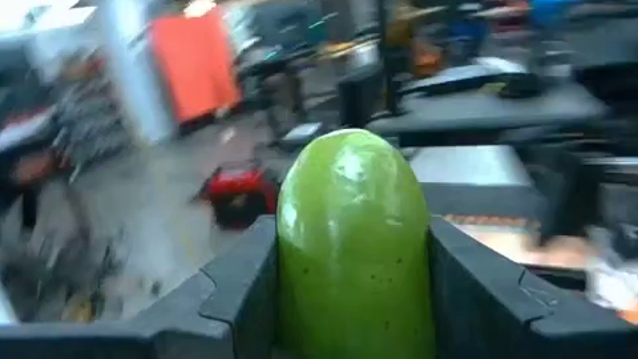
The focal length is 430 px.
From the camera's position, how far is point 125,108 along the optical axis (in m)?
4.964

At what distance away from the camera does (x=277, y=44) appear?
4.141m

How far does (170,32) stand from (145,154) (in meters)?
1.496

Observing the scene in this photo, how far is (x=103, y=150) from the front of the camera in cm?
474.7

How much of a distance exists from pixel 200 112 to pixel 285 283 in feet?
16.967

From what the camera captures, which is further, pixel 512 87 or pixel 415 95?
pixel 415 95

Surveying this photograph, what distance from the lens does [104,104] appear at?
473.7 cm

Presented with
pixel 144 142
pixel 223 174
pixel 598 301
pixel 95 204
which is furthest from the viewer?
pixel 144 142

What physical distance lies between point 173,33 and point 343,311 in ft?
16.718

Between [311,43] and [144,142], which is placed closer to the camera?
[311,43]

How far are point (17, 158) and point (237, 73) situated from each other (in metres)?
2.457

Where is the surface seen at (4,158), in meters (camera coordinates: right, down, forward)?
(-1.940, -0.127, 2.588)

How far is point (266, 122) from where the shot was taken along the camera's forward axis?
15.824 feet

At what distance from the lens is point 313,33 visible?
4047 millimetres

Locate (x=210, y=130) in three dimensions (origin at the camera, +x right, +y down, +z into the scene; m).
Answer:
(-1.333, -0.598, 5.240)

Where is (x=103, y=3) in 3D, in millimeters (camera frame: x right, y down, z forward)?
(-2420, -1971, 4650)

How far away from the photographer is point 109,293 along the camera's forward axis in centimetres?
252.9

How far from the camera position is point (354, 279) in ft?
0.289

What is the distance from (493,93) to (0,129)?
116.74 inches

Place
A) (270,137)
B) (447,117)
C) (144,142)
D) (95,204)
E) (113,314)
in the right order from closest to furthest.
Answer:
1. (447,117)
2. (113,314)
3. (95,204)
4. (270,137)
5. (144,142)

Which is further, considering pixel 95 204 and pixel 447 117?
pixel 95 204

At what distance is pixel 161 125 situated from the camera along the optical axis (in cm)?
532.4
